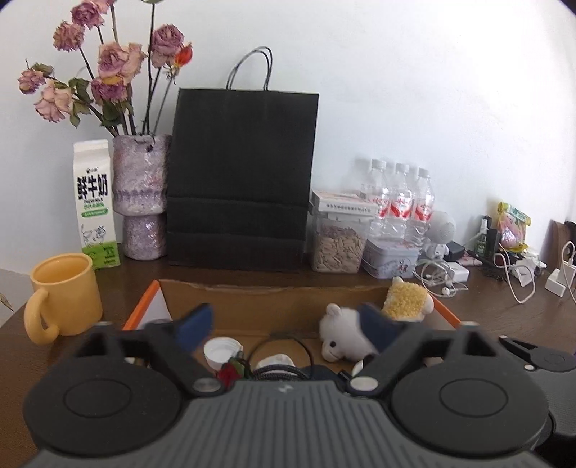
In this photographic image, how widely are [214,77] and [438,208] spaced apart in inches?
24.50

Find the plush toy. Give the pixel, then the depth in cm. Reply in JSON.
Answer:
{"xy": [350, 336], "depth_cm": 26.4}

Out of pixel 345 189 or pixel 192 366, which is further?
pixel 345 189

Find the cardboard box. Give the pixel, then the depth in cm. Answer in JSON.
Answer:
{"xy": [273, 298], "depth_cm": 29.7}

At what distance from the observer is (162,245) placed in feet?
1.615

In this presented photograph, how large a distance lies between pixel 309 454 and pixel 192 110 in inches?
19.01

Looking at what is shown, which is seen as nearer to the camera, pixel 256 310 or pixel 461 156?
pixel 256 310

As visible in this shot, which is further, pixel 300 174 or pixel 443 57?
pixel 443 57

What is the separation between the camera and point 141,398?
4.8cm

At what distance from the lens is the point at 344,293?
0.305 m

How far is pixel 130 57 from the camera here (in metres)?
0.281

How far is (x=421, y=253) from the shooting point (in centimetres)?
60.9

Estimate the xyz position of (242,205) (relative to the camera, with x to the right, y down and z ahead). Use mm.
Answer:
(-77, -61, 460)

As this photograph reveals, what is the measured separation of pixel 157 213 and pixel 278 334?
12.34 inches

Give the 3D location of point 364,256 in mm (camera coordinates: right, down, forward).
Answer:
(160, 33, 538)

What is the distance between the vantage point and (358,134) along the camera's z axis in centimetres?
54.5

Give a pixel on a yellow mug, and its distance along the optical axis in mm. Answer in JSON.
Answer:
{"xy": [65, 295], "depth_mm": 226}

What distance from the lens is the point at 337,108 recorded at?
1.715 feet

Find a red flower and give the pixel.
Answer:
(230, 373)

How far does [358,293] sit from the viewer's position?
30.7 centimetres

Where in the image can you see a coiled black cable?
(277, 370)

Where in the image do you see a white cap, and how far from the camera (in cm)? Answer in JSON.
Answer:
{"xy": [223, 350], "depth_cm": 26.0}

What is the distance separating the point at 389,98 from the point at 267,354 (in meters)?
0.572
